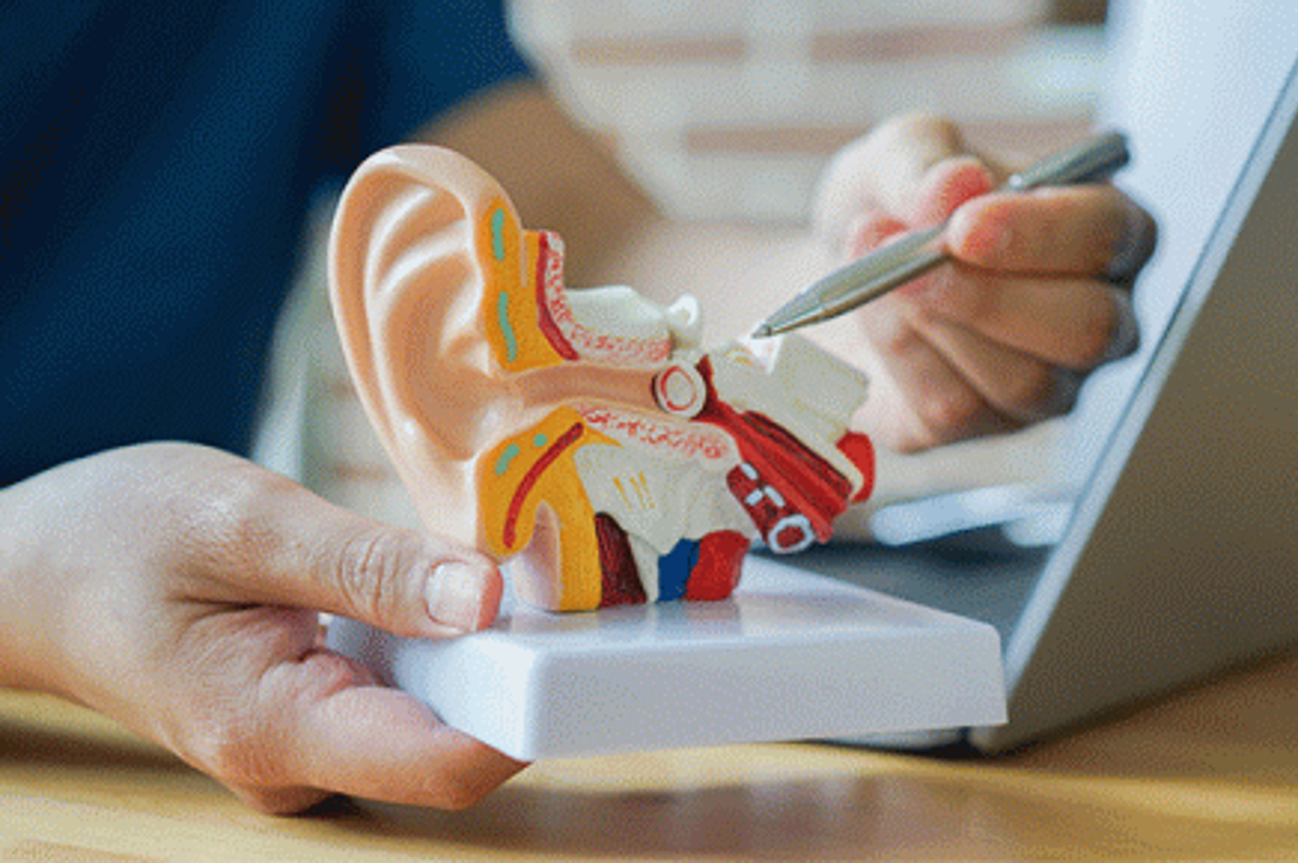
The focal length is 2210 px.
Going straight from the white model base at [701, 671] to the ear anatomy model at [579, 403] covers 74 mm.
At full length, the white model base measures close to 134 mm.
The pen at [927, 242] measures 9 mm across.
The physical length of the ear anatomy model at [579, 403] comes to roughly 124 mm.
